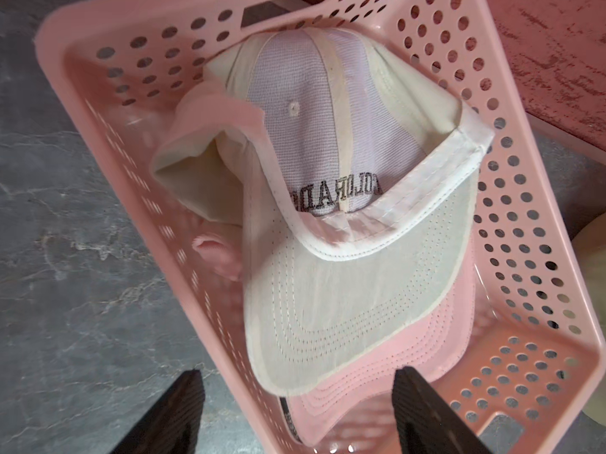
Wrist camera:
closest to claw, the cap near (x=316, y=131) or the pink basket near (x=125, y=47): The cap.
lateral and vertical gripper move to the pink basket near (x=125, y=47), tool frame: Left by 3.1in, up by 3.8in.
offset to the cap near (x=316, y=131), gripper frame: Right by 0.4in, up by 2.2in, forward by 4.5in.
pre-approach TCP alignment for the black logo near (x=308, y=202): Right by 0.2in, up by 0.7in.
